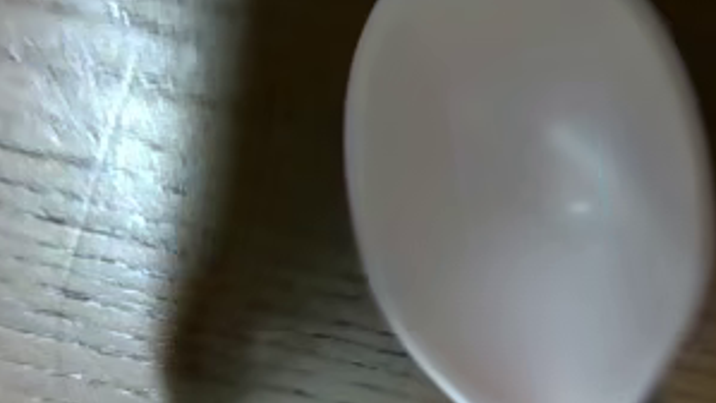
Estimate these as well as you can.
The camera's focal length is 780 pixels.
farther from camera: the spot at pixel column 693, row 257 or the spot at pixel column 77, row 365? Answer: The spot at pixel column 77, row 365.
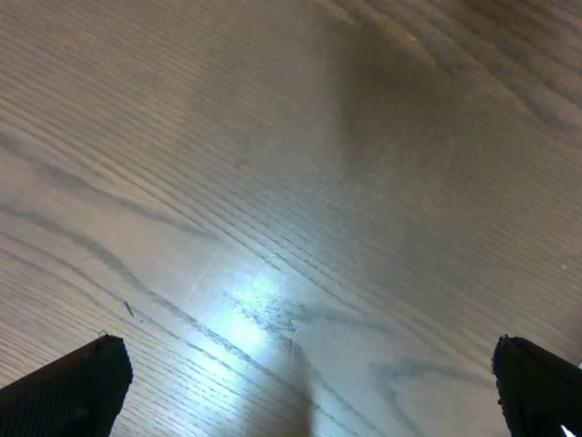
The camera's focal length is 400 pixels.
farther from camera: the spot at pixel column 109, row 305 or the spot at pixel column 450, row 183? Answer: The spot at pixel column 109, row 305.
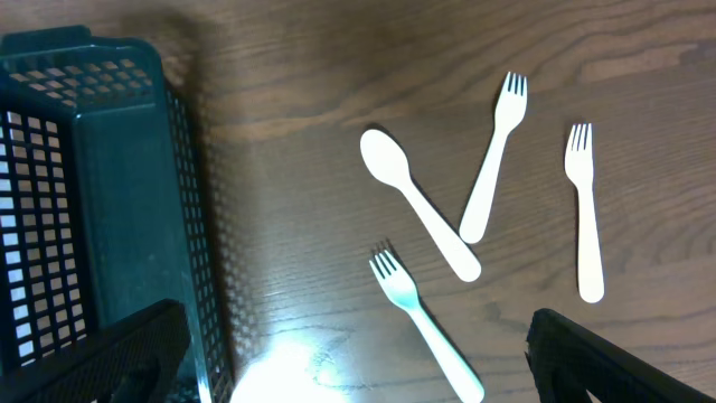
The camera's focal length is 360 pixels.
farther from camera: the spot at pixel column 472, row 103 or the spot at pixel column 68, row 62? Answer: The spot at pixel column 472, row 103.
